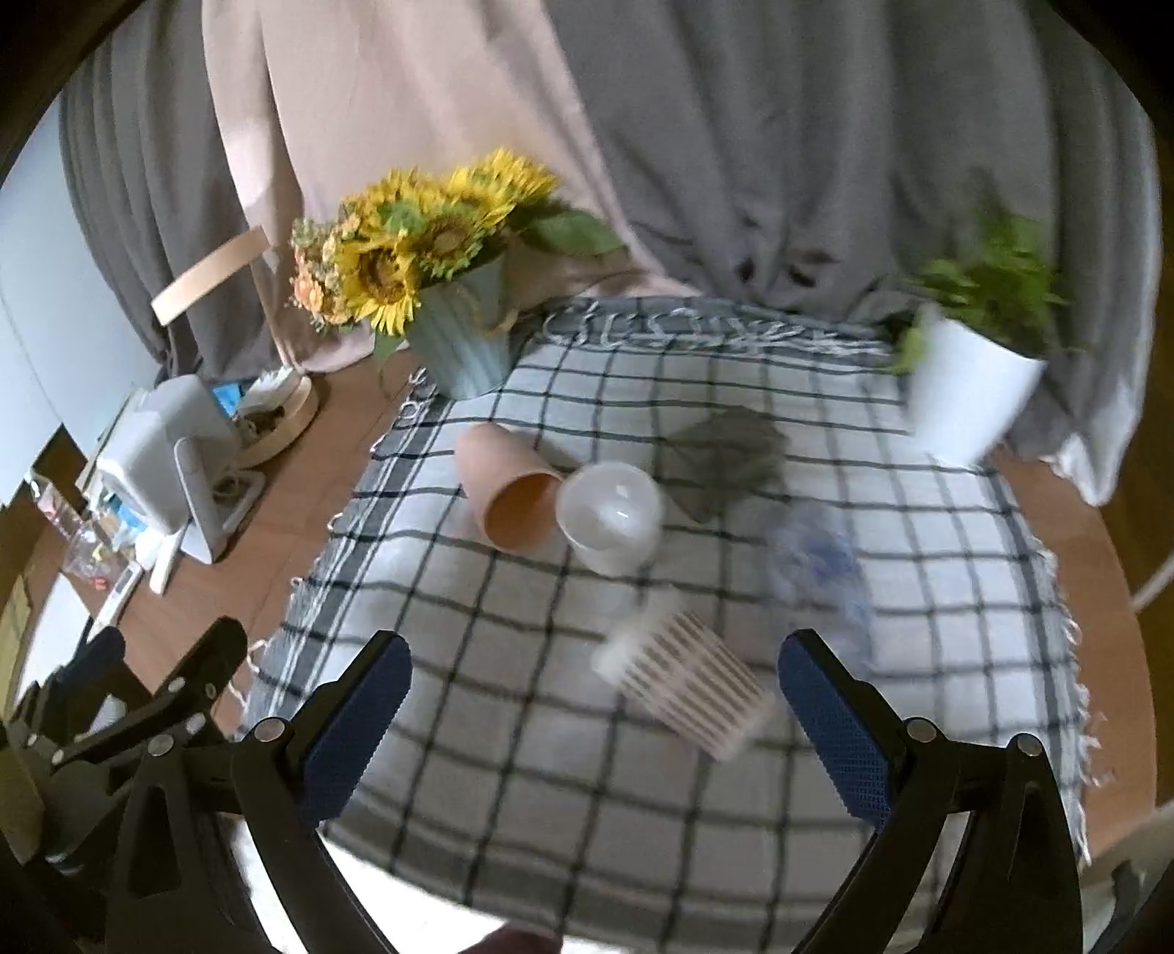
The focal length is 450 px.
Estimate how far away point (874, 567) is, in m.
0.305
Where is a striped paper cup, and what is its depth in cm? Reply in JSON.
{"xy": [690, 689], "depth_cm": 21.8}
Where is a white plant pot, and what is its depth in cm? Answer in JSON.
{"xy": [965, 397], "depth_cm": 29.8}
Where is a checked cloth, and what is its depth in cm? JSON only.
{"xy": [513, 771], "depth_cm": 24.4}
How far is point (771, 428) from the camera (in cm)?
34.6
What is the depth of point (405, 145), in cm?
36.7
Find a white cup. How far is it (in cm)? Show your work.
Position in the image: (613, 514)
Edges: (571, 545), (659, 489)
Apparent size = sqrt((659 - 571)^2 + (545 - 489)^2) = 104 px
Actual size ≈ 6.8 cm
Depth = focal length * actual size / apparent size = 450 * 6.8 / 104 = 29.4 cm
